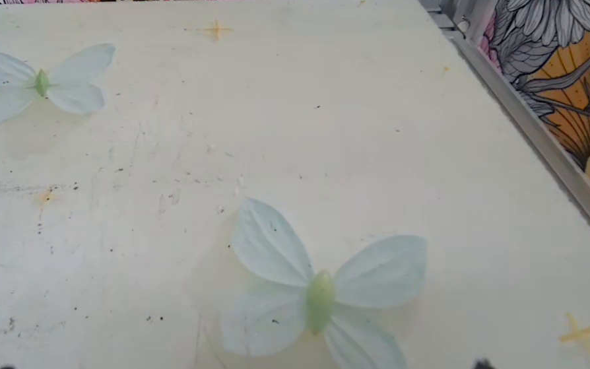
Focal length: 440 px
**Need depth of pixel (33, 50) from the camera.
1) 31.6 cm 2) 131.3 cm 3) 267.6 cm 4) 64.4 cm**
1) 31.6 cm

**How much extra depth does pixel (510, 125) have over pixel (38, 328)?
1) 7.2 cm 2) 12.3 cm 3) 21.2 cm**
2) 12.3 cm

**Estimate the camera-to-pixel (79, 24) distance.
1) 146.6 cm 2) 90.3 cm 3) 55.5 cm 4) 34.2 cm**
4) 34.2 cm

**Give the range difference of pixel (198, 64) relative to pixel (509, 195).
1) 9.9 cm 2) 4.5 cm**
2) 4.5 cm

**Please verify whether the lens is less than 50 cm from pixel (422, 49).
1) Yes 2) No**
1) Yes

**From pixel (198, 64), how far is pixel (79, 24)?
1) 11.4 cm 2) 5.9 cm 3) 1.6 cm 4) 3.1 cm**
1) 11.4 cm

